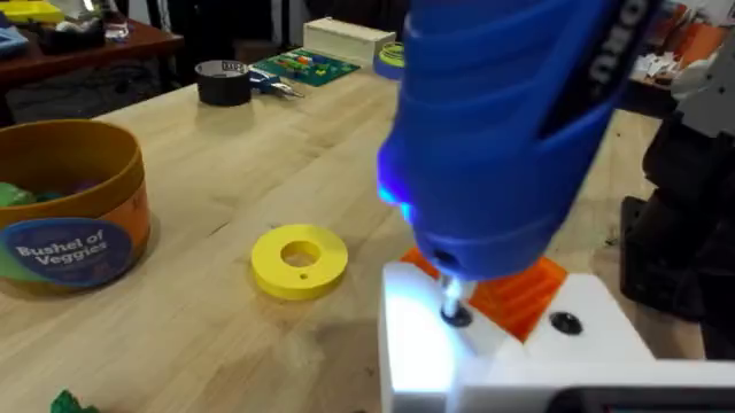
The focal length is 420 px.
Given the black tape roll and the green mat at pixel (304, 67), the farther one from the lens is the green mat.
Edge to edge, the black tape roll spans 8 centimeters.
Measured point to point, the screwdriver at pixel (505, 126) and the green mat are 83 centimeters apart.
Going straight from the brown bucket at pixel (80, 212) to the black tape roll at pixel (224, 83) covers 41 centimeters.
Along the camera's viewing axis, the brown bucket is 30 centimeters out.
